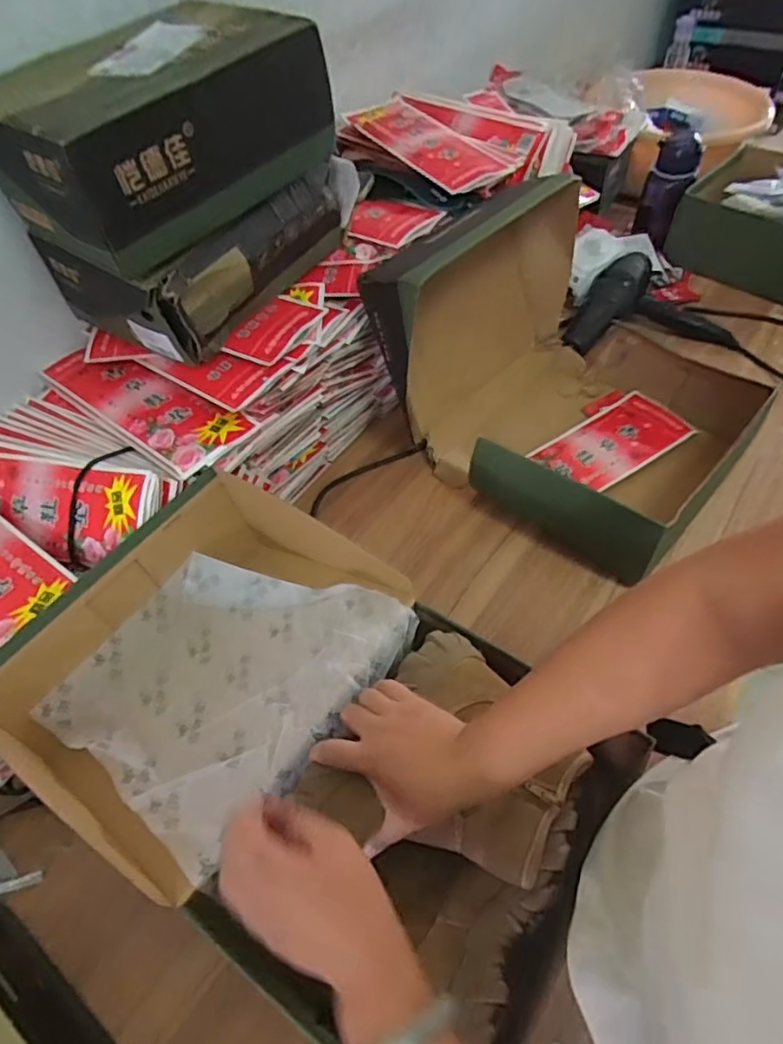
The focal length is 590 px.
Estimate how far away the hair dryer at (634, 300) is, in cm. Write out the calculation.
Edges: (564, 344), (737, 341)
Physical size ≈ 28.6 cm
Size in pixels = √((737 - 564)² + (344 - 341)²) = 173 px
Depth = focal length × physical size / size in pixels = 590 × 28.6 / 173 = 97.5 cm
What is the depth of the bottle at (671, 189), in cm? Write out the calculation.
Edges: (691, 129), (648, 237)
Physical size ≈ 21.4 cm
Size in pixels = √((691 - 648)² + (237 - 129)²) = 116 px
Depth = focal length × physical size / size in pixels = 590 × 21.4 / 116 = 108.8 cm
